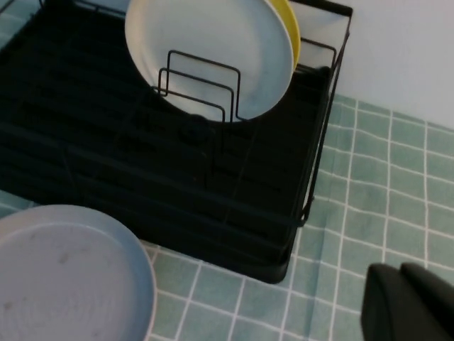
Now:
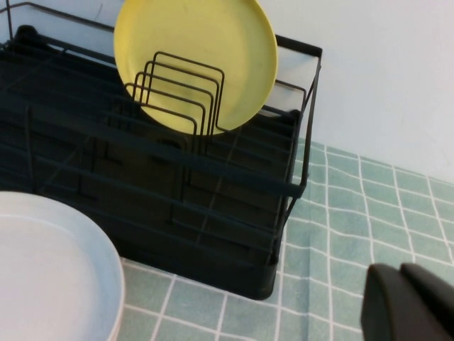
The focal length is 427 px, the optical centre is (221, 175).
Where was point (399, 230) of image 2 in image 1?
[418, 203]
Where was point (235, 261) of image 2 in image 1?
[251, 255]
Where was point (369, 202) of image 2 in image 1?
[392, 171]
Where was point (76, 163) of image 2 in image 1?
[113, 151]
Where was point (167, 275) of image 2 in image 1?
[194, 262]
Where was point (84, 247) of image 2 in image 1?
[123, 247]
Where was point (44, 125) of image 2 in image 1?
[82, 107]
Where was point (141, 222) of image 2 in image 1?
[171, 214]
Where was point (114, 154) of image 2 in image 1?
[146, 138]
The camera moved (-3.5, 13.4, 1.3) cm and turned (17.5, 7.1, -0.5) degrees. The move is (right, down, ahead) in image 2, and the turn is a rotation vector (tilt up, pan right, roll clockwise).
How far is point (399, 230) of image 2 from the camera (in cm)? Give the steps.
In image 1: (418, 203)
Lens distortion: small
Without the rotation = (418, 203) rotated by (-17.5, -7.1, 0.5) degrees = (367, 338)
Parallax in y = 338 − 230 = 108 px
Pixels from centre = 338 − 175 = 163 px
Depth = (focal length × move down − pixels from centre × move ahead) / parallax = (427 × 13.4 − 163 × 1.3) / 108 = (5721.8 − 211.9) / 108 = 5509.9 / 108 = 51.0 cm
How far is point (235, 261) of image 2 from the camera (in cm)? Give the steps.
In image 1: (251, 255)
Lens distortion: small
Without the rotation = (251, 255) rotated by (-17.5, -7.1, 0.5) degrees = (197, 403)
Parallax in y = 403 − 261 = 142 px
Pixels from centre = 403 − 175 = 228 px
Depth = (focal length × move down − pixels from centre × move ahead) / parallax = (427 × 13.4 − 228 × 1.3) / 142 = (5721.8 − 296.4) / 142 = 5425.4 / 142 = 38.2 cm
